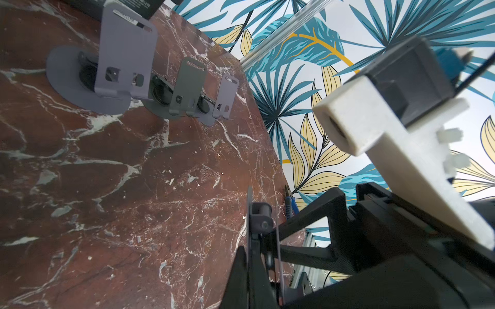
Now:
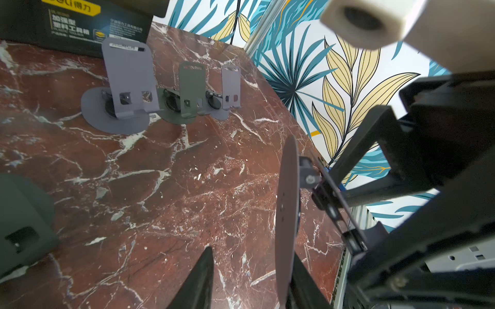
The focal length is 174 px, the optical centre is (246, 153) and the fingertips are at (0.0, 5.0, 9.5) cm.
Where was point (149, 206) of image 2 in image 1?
[107, 206]
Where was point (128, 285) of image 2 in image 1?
[53, 306]
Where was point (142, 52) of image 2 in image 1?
[146, 31]
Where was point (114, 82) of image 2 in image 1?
[106, 52]
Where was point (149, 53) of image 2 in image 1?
[155, 35]
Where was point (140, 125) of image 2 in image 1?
[117, 107]
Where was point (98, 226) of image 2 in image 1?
[31, 221]
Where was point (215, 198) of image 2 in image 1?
[184, 209]
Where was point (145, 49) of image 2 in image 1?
[149, 28]
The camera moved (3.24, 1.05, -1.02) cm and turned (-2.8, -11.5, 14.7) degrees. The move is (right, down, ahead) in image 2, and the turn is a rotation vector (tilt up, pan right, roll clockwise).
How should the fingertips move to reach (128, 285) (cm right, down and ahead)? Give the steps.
In image 1: (53, 306)
Lens distortion: small
With the camera's turn undone = (53, 306) rotated by (2.8, 11.5, -14.7) degrees = (156, 302)
Shift in x = 156 - 128 = 28 px
Pixels from centre = 156 - 246 = -90 px
Depth = (focal length * move right - pixels from centre * move ahead) / shift = (174 * 3.24 - (-90) * (-1.02)) / 28 = (563.76 - 91.8) / 28 = 471.96 / 28 = 16.9 cm
Right of the camera ≈ -11.6 cm
Down from the camera ≈ 12.0 cm
From the fingertips = (right, down, depth) - fingertips = (-11.6, 12.0, 16.9) - (0.0, 5.0, 9.5) = (-11.6, 7.0, 7.4) cm
Would the fingertips close on that exact spot? no
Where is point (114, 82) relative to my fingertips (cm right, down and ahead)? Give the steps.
In image 1: (106, 52)
Lens distortion: small
With the camera's turn undone = (106, 52) rotated by (2.8, 11.5, -14.7) degrees = (135, 86)
Shift in x = 135 - 114 = 21 px
Pixels from centre = 135 - 246 = -111 px
Depth = (focal length * move right - pixels from centre * move ahead) / shift = (174 * 3.24 - (-111) * (-1.02)) / 21 = (563.76 - 113.22) / 21 = 450.54 / 21 = 21.5 cm
Right of the camera ≈ -16.4 cm
Down from the camera ≈ -8.4 cm
From the fingertips = (right, down, depth) - fingertips = (-16.4, -8.4, 21.5) - (0.0, 5.0, 9.5) = (-16.4, -13.4, 12.0) cm
Would the fingertips close on that exact spot? no
